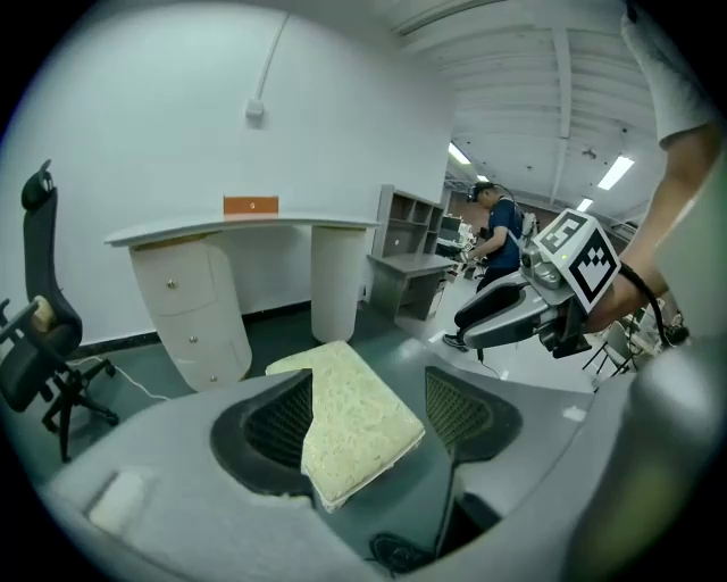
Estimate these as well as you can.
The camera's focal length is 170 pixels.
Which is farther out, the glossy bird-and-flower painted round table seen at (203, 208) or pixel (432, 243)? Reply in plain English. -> I can't spot any glossy bird-and-flower painted round table.
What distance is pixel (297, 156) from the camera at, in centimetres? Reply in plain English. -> Looks like 85.1 cm.
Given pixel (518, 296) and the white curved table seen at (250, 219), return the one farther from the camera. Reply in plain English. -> Farther: the white curved table seen at (250, 219)
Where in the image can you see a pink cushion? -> The camera can't see the pink cushion from here.
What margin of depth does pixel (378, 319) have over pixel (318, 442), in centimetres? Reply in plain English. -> Around 112.2 cm, I think.
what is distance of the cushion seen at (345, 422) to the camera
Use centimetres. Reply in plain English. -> 31.3 cm from the camera.
